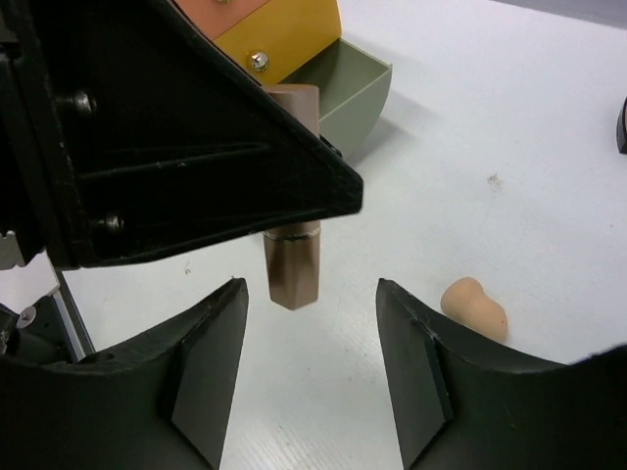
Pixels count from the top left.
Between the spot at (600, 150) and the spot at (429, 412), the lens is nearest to the spot at (429, 412).
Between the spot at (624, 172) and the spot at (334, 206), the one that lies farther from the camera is the spot at (624, 172).
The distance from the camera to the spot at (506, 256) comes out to 351mm.
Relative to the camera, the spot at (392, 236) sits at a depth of 399mm.
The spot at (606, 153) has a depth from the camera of 372mm.
